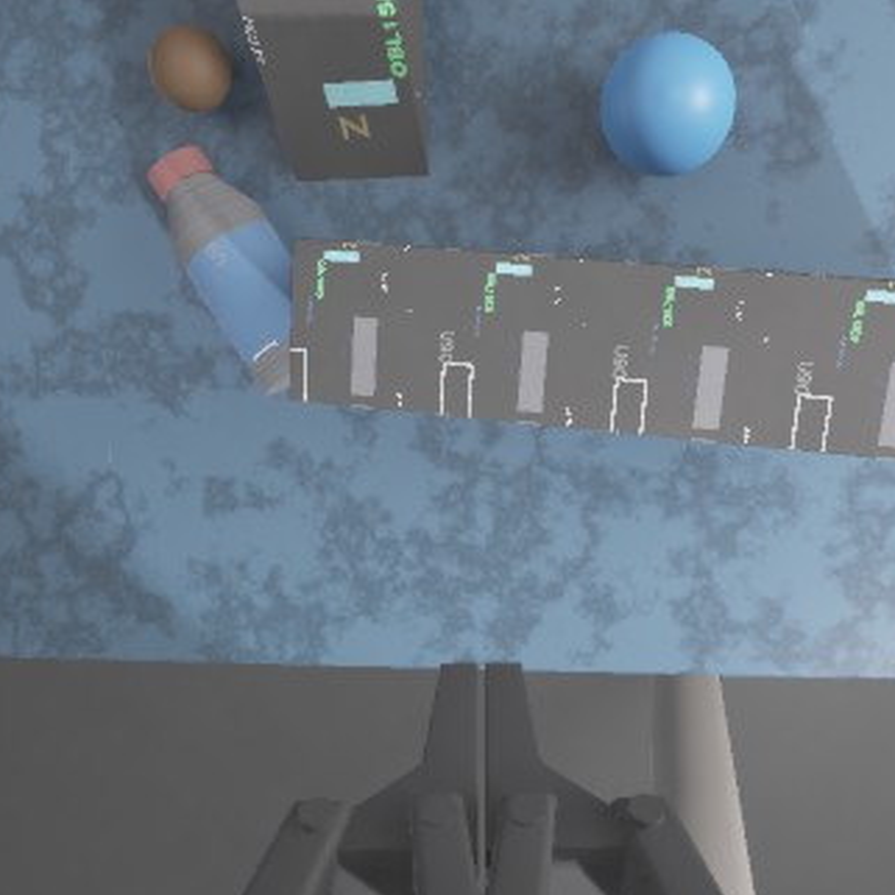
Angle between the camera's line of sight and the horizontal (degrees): 74
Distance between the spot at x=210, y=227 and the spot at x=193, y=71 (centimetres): 7.4
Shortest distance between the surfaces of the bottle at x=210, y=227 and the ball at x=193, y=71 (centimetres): 1.8
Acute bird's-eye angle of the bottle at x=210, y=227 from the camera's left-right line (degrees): 57
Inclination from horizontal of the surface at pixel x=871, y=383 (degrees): 0
